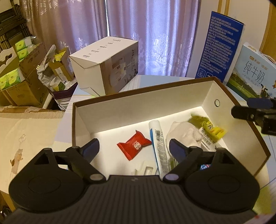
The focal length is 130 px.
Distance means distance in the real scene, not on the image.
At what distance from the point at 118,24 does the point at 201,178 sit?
128.7cm

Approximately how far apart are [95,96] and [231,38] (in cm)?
42.3

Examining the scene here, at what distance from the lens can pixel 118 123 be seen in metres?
0.303

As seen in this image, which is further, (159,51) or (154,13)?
(159,51)

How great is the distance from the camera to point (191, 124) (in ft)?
0.814

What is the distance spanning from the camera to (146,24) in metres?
1.000

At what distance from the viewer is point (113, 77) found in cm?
34.7

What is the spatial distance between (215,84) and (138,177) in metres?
0.319

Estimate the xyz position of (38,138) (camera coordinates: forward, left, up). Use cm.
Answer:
(58.0, 56.4, -17.3)

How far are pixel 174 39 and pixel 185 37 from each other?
11.3cm

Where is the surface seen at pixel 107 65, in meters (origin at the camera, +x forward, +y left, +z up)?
(0.300, 0.068, 0.108)

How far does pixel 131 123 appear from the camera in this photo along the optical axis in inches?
12.52

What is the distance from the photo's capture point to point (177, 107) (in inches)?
12.80

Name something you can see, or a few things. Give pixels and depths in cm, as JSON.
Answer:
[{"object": "white cloth", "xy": [182, 132], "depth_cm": 24.3}, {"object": "white carton", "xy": [107, 63], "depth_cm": 29.7}, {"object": "red candy packet", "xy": [133, 146], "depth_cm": 26.8}, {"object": "white tube", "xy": [159, 144], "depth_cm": 26.0}]

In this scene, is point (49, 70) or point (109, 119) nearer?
point (109, 119)

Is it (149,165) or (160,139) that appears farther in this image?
(160,139)

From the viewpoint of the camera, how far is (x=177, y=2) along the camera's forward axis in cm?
79.0

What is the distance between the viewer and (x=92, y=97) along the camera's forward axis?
39.3cm
